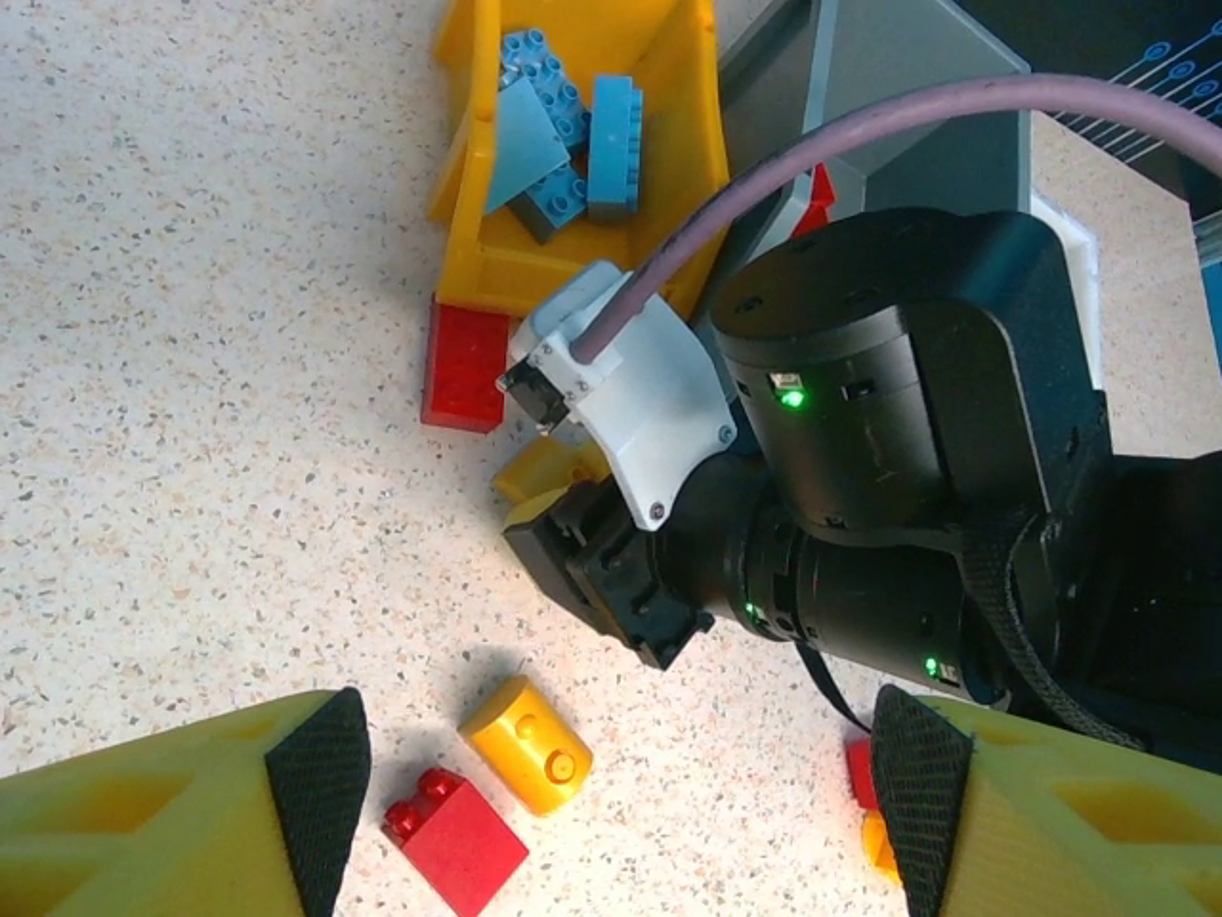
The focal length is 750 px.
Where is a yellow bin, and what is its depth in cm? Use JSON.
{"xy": [659, 42], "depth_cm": 37.9}
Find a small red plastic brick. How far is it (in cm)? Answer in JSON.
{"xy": [447, 830], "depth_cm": 26.2}
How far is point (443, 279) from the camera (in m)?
0.31
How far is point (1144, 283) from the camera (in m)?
0.68
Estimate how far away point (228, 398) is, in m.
0.29
